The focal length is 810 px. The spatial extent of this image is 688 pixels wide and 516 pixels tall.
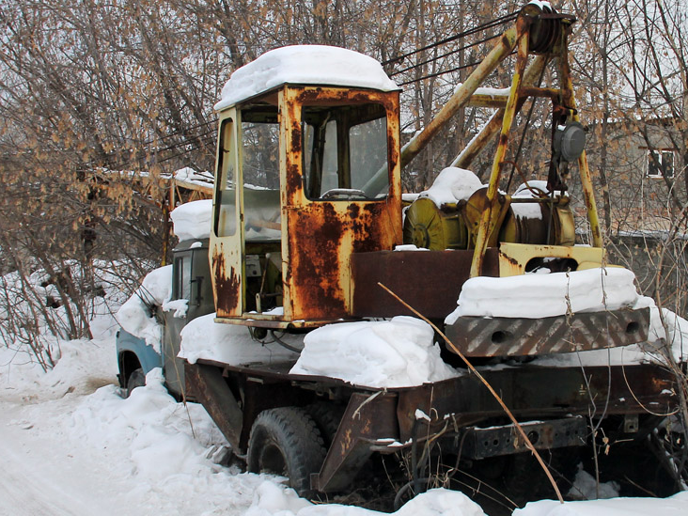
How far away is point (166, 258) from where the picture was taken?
922cm

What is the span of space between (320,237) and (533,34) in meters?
1.81

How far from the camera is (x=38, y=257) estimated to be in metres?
12.6

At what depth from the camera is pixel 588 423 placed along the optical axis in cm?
480

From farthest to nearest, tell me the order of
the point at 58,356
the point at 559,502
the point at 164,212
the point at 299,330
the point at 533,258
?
the point at 58,356 > the point at 164,212 > the point at 299,330 > the point at 533,258 > the point at 559,502

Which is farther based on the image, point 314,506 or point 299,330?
point 299,330

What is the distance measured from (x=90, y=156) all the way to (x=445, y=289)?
7.75m

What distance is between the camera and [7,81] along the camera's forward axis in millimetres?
12833

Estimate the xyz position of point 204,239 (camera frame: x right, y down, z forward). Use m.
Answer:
(-1.21, -0.16, 7.20)

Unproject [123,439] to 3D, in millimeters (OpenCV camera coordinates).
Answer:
(-1878, 1558, 7107)

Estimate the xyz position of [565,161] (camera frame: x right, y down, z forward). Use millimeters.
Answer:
(1351, -592, 4844)

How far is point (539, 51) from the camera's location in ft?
15.6

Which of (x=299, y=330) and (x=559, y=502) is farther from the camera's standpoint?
(x=299, y=330)

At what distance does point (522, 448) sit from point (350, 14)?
820cm

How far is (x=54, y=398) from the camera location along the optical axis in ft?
32.1

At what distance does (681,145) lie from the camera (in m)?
9.63

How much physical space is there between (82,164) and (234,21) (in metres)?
2.82

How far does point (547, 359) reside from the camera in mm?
5038

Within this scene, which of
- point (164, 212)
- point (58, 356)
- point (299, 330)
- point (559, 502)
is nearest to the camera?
point (559, 502)

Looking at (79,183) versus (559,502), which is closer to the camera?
(559,502)

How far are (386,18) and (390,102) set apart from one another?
5.76 meters

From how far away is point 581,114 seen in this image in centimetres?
976

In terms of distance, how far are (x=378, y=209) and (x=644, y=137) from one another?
18.6 feet
